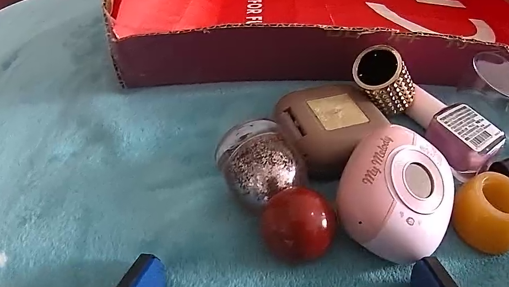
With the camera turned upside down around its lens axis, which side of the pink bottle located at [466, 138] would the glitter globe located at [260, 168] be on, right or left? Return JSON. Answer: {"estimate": "right"}
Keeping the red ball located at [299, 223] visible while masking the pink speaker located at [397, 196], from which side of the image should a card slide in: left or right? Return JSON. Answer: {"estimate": "right"}
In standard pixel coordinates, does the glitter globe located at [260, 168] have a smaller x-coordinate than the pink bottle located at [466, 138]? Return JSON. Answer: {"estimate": "yes"}
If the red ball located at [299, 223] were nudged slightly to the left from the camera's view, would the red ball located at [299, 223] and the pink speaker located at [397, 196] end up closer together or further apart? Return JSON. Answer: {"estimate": "further apart"}
